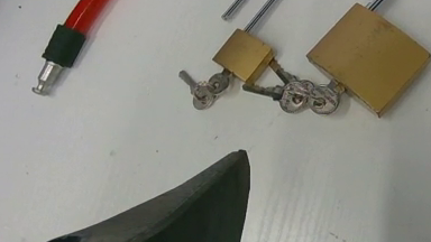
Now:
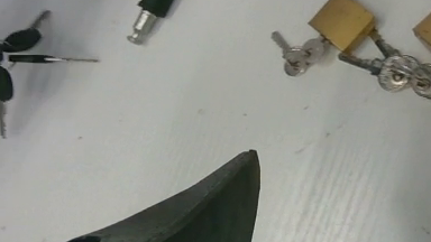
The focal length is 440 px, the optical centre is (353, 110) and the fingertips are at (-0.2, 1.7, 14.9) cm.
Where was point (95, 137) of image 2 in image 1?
[0, 192]
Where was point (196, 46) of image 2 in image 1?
[105, 92]
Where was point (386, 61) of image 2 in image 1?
[286, 86]
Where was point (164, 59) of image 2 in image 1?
[72, 108]
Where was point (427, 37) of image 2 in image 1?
[318, 61]
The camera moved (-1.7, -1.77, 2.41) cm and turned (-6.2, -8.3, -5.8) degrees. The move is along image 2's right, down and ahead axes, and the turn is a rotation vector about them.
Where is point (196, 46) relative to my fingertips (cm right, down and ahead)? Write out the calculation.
Match in image 1: (105, 92)
Lens distortion: small
Corrected for the turn = (105, 92) rotated by (6.2, 8.3, 5.8) degrees = (186, 26)
Parallax in y = 26 − 46 = -20 px
Pixels from centre = 26 − 110 = -84 px
Depth = (focal length × move down − pixels from centre × move ahead) ÷ parallax = (440 × (-1.77) − (-84) × 2.41) ÷ (-20) = (-778.8 − (-202.44)) ÷ (-20) = -576.36 ÷ (-20) = 28.8 cm
Right of the camera = (x − centre x) × depth ÷ focal length = (196 − 353) × 28.8 ÷ 440 = -10.3 cm
Down from the camera = (y − centre y) × depth ÷ focal length = (46 − 110) × 28.8 ÷ 440 = -4.2 cm
From the fingertips = (right, down, depth) − fingertips = (-10.3, -4.2, 28.8) − (-0.2, 1.7, 14.9) = (-10.1, -5.9, 13.9) cm
If I closed now, would that point be between the fingertips? no
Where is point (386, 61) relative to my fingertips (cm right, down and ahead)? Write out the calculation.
Match in image 1: (286, 86)
Lens distortion: small
Corrected for the turn = (286, 86) rotated by (6.2, 8.3, 5.8) degrees = (355, 35)
Parallax in x = 355 − 386 = -31 px
Pixels from centre = 355 − 353 = 2 px
Depth = (focal length × move right − pixels from centre × move ahead) ÷ parallax = (440 × (-1.7) − 2 × 2.41) ÷ (-31) = (-748 − 4.82) ÷ (-31) = -752.82 ÷ (-31) = 24.3 cm
Right of the camera = (x − centre x) × depth ÷ focal length = (386 − 353) × 24.3 ÷ 440 = 1.8 cm
Down from the camera = (y − centre y) × depth ÷ focal length = (61 − 110) × 24.3 ÷ 440 = -2.7 cm
From the fingertips = (right, down, depth) − fingertips = (1.8, -2.7, 24.3) − (-0.2, 1.7, 14.9) = (2.0, -4.4, 9.4) cm
If I closed now, would that point be between the fingertips? no
